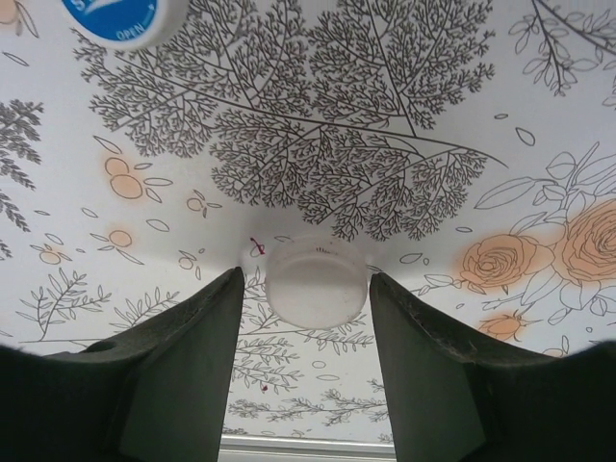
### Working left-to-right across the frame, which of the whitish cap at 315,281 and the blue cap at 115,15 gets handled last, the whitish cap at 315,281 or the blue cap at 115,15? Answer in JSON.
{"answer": "the whitish cap"}

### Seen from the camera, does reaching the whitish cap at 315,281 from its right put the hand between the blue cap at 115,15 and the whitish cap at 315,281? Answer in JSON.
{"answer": "no"}

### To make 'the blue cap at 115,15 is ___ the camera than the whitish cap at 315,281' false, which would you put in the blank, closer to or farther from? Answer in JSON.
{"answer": "farther from"}

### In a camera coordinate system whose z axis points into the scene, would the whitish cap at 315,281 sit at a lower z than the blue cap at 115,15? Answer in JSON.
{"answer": "no"}

